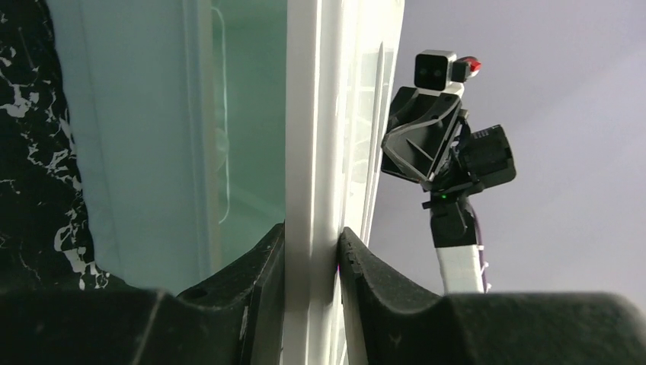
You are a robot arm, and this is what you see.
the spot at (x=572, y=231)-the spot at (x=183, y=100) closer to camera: the spot at (x=183, y=100)
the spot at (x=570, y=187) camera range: 65.8 cm
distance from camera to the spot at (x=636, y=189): 62.5 cm
